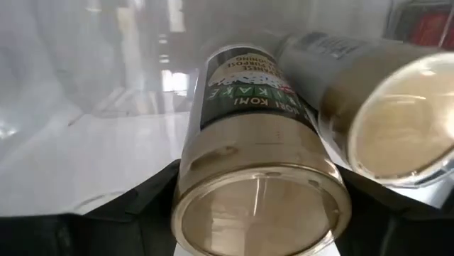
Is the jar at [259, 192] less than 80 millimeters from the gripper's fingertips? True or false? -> True
